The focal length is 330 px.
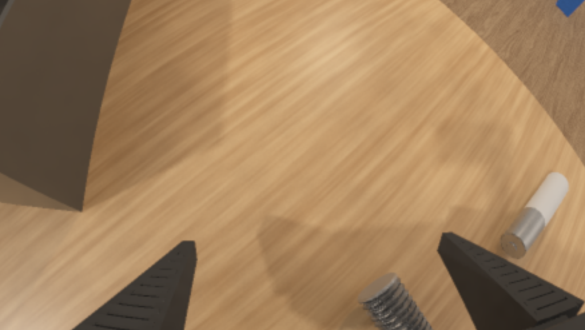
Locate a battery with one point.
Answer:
(534, 217)

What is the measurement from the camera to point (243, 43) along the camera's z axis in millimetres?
178

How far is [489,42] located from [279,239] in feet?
4.420

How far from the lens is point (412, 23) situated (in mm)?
205

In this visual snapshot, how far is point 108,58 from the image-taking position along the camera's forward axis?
6.17 inches

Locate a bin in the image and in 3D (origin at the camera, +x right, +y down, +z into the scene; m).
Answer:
(20, 66), at (-0.089, -0.033, 0.081)

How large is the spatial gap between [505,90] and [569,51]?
68.47 inches

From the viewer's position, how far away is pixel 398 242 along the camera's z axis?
155 mm

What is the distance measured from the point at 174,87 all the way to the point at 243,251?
9.1 centimetres

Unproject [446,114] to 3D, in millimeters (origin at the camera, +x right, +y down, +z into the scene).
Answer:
(93, -29, 184)

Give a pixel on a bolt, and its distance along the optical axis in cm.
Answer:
(400, 319), 11.8 cm

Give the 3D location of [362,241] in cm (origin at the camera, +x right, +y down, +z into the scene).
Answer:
(3.3, 3.6, 15.3)

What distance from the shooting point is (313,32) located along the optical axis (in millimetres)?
188

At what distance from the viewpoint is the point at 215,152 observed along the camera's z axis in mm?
155

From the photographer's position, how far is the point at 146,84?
0.161 m

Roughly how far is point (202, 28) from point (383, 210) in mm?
141

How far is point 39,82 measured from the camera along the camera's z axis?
0.094 metres

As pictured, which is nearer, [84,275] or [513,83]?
[84,275]
